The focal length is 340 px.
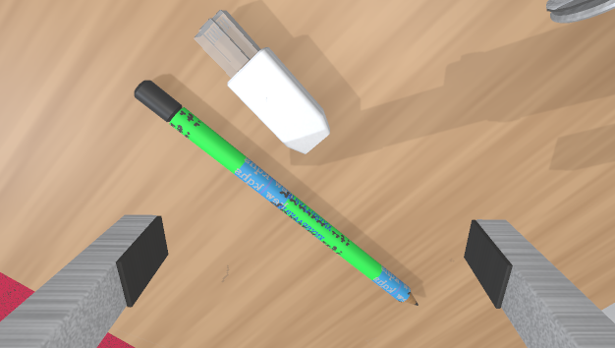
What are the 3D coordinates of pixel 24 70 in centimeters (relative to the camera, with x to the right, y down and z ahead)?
(-9.0, -3.3, 11.8)

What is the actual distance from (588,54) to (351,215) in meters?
0.098

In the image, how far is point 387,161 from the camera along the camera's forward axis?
4.94 inches

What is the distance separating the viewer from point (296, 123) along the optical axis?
4.27 inches

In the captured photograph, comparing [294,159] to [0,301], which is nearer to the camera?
[294,159]

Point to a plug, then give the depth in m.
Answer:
[264, 84], 0.104 m

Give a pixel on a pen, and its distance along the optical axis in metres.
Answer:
(268, 187), 0.124 metres

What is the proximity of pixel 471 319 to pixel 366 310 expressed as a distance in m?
0.050

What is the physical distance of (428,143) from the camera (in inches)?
4.80

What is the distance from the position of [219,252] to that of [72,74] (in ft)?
0.264

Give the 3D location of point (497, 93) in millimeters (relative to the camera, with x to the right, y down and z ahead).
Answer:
(65, -27, 114)

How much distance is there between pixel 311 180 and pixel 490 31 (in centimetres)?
7.8

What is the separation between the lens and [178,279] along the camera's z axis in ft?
0.496

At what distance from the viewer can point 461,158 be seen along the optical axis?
0.124 metres

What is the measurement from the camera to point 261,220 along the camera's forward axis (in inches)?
5.42

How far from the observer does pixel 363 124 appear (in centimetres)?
12.0

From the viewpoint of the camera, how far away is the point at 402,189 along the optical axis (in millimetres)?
130
